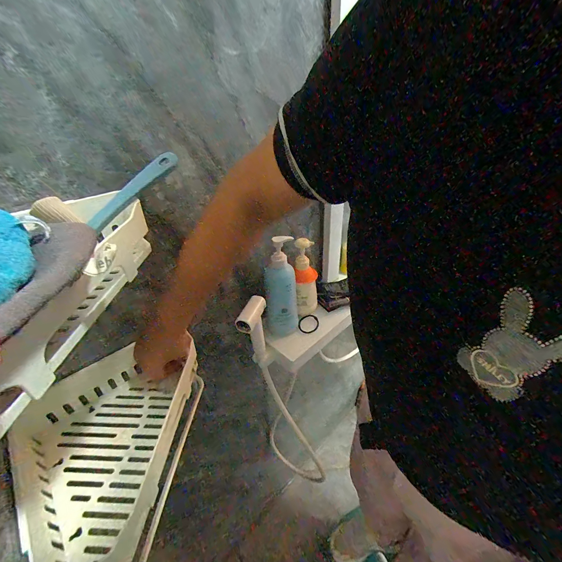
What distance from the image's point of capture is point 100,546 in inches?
12.20

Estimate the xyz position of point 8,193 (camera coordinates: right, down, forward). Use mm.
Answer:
(-287, -92, 293)

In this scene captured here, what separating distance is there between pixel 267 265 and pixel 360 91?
1.142 ft

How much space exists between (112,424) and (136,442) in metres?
0.054

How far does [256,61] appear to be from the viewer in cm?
43.5

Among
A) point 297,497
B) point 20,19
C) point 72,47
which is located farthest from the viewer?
point 297,497

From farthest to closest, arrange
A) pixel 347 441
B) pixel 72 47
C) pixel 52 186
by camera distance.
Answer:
pixel 347 441 → pixel 52 186 → pixel 72 47

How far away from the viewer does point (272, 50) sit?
1.477 ft

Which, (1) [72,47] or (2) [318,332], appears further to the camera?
(2) [318,332]

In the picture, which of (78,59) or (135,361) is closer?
(78,59)

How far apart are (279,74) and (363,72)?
1.091 ft

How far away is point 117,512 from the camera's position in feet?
1.110

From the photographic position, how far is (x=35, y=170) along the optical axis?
29.9 cm

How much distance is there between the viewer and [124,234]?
0.327 metres

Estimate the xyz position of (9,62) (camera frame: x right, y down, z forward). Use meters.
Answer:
(-0.251, -0.202, 0.257)

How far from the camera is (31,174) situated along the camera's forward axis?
297 millimetres

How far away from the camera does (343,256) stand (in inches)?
31.25

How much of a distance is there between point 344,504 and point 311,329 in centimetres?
118.5

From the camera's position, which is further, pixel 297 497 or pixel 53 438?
pixel 297 497

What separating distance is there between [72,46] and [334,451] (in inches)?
68.01

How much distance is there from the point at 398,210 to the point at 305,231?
0.365m

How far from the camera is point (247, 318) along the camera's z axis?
518mm

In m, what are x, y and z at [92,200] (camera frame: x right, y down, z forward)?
(-0.230, -0.097, 0.338)
